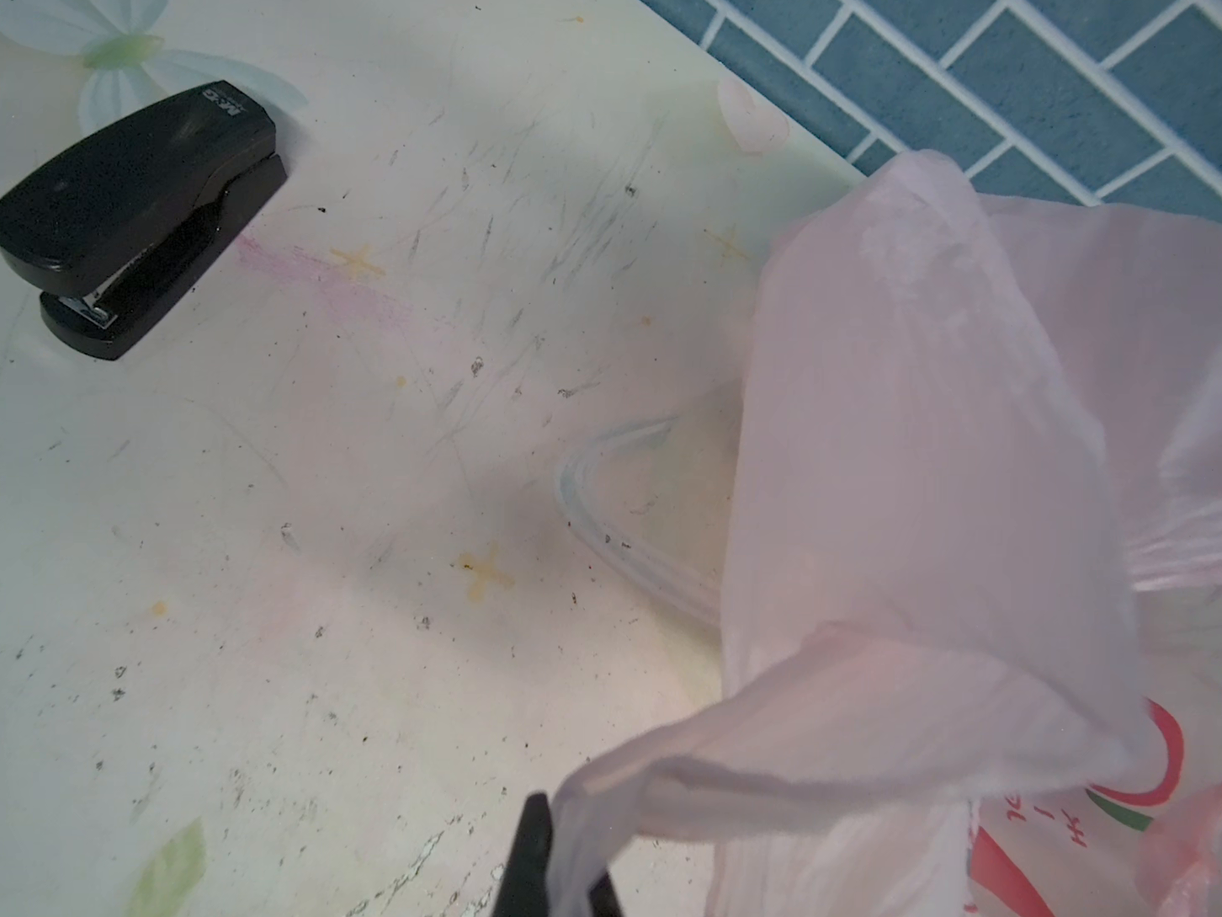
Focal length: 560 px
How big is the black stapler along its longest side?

4 inches

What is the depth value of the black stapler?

7 inches

